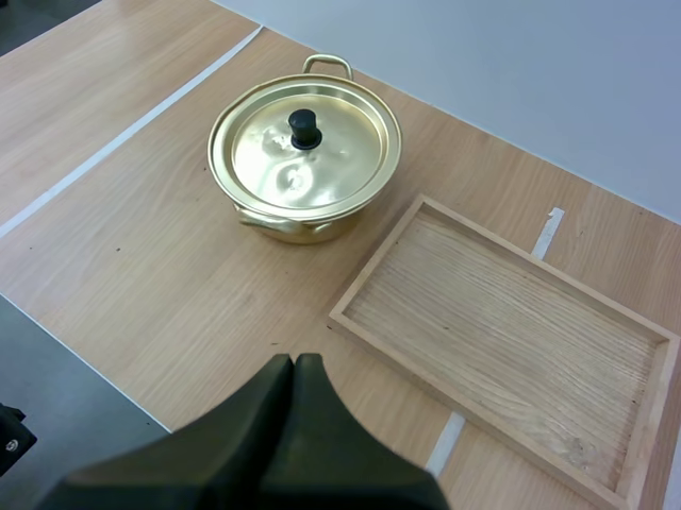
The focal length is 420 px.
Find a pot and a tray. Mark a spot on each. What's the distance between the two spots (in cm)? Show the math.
Pot: pixel (305, 149), depth ≈ 35.9 cm
Tray: pixel (511, 320), depth ≈ 37.0 cm
Gap in the image plane ≈ 23.7 cm
Depth gap = 37.0 - 35.9 = 1.1 cm
Distance = sqrt(gap in the image plane^2 + depth gap^2) = sqrt(23.7^2 + 1.1^2) = 23.7 cm
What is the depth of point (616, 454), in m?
0.320
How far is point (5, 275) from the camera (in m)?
0.373
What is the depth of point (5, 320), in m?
1.059
